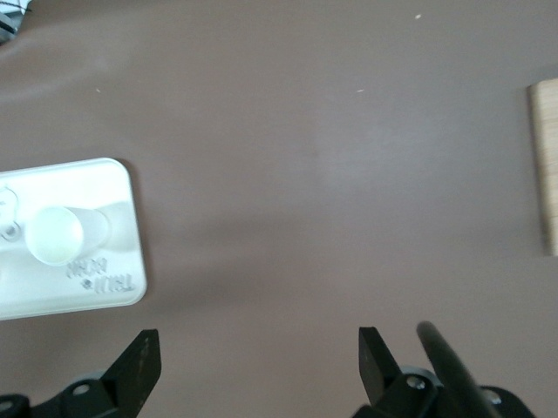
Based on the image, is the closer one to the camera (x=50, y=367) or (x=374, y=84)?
(x=374, y=84)

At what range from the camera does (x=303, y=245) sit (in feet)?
1.611

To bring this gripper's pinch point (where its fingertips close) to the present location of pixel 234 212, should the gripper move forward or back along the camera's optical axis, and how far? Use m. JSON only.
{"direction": "forward", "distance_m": 0.330}

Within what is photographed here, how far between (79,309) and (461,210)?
58.8 cm

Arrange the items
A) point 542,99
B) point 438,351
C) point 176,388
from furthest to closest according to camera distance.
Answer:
point 176,388
point 542,99
point 438,351

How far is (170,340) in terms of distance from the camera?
0.512 metres

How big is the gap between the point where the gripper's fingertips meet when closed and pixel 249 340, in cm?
36.9

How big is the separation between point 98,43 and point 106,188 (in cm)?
21.2

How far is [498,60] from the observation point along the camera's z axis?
1.507 feet

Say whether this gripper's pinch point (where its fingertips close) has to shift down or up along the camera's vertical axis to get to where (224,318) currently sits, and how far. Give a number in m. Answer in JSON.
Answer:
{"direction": "down", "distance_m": 0.102}

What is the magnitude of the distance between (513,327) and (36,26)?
82.2 centimetres

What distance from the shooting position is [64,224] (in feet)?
1.467

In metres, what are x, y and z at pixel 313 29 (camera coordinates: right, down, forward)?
(0.045, -0.255, 0.471)

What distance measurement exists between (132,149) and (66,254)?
17.1cm

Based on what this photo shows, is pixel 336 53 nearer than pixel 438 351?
No

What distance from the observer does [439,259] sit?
1.577 feet

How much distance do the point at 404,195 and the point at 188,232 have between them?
31.7cm

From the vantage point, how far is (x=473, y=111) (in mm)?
465

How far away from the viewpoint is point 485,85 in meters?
0.462

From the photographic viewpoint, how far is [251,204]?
49.2 centimetres

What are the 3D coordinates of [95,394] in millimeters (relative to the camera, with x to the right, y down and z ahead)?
(-56, 56, 101)

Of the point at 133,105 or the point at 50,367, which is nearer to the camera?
the point at 133,105

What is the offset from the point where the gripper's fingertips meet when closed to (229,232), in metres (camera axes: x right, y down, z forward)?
(-0.065, -0.027, 0.333)

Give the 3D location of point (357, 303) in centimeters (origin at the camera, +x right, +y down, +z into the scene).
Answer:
(11.1, 13.6, 49.1)

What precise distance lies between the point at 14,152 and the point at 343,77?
1.654ft

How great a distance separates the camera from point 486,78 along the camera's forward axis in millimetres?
462

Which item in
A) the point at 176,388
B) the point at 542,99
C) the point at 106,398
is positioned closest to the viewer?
the point at 106,398
